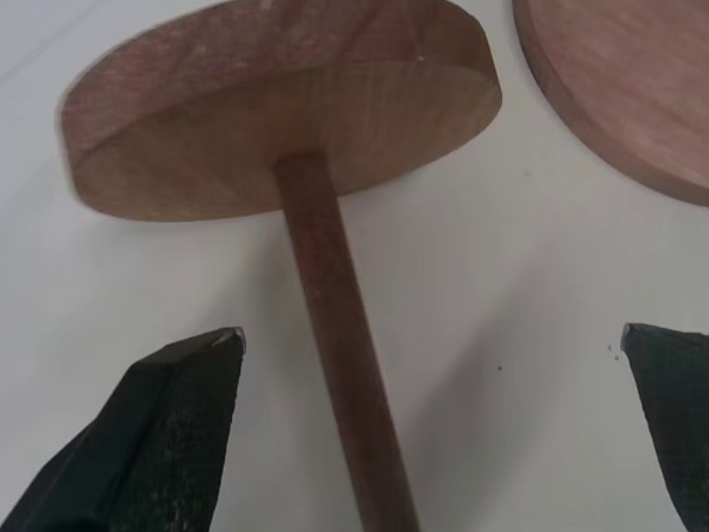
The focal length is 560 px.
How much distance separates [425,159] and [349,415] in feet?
0.23

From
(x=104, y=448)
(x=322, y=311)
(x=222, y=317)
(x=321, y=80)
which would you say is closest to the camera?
(x=104, y=448)

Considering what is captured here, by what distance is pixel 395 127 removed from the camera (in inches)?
4.74

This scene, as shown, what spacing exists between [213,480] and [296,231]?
5.5cm

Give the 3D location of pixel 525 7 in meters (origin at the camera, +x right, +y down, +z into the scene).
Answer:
(0.054, -0.081, 0.174)

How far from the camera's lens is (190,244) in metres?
0.16

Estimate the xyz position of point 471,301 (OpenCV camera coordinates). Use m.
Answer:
(0.034, 0.010, 0.157)

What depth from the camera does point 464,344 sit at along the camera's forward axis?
154 mm

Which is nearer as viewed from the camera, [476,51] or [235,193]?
[476,51]

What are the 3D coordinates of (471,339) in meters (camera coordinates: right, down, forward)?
(0.033, 0.021, 0.154)

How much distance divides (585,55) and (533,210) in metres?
0.05

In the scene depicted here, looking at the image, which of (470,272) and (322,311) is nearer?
(322,311)

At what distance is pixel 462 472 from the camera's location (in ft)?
0.47

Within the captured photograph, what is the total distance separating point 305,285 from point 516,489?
0.264 feet

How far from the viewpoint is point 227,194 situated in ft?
0.44

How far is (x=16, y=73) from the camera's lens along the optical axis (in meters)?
0.18

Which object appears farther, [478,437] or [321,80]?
[478,437]

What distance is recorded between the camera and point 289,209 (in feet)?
0.40

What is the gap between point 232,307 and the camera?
0.15 metres

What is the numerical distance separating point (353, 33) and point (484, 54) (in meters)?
0.03

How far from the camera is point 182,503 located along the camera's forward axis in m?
0.07

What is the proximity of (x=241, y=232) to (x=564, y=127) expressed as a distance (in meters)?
0.10

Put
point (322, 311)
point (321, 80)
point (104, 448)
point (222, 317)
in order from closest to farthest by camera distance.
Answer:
point (104, 448), point (321, 80), point (322, 311), point (222, 317)
